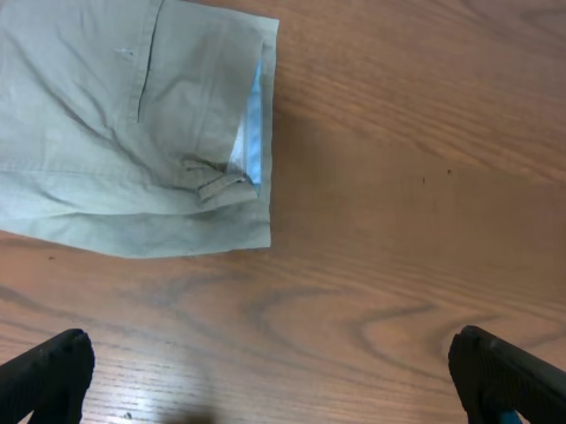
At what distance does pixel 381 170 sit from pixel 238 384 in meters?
0.28

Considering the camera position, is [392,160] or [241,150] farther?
[392,160]

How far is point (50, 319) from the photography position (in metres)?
0.35

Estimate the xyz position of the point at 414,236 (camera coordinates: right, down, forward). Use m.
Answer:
(0.152, 0.028, 0.447)

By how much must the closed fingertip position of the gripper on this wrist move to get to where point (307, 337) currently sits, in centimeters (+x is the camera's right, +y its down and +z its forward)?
(2.8, 9.7, 30.3)

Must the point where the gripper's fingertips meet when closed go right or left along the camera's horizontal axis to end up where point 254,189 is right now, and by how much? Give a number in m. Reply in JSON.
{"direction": "left", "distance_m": 0.026}

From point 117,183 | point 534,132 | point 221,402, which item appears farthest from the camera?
point 534,132

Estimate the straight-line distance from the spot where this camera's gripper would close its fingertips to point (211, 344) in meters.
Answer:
0.30

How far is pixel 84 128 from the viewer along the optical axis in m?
0.34

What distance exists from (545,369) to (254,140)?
0.35 meters

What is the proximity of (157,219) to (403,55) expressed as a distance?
1.205ft

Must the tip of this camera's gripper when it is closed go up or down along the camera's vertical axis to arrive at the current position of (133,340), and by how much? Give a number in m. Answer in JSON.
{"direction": "down", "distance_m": 0.090}

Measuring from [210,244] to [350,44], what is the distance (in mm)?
304

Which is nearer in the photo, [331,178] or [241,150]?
[241,150]

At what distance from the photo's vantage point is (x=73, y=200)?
333 millimetres

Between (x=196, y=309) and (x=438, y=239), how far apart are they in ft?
0.94

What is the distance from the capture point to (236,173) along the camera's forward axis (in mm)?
392

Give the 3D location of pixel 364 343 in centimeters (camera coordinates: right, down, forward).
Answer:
(8.7, 14.0, 41.0)

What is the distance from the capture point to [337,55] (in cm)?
47.0

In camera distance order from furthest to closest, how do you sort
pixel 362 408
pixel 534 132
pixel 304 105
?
pixel 534 132 → pixel 304 105 → pixel 362 408

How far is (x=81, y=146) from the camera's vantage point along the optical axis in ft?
1.11

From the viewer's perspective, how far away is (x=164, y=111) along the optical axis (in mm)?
377

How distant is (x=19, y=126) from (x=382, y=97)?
0.39 m

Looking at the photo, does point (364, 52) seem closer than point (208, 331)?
No

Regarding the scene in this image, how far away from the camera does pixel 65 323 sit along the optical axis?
0.35m

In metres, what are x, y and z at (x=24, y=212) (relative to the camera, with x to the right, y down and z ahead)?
(-0.227, 0.001, 0.327)

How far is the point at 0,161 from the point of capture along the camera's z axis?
32.7 cm
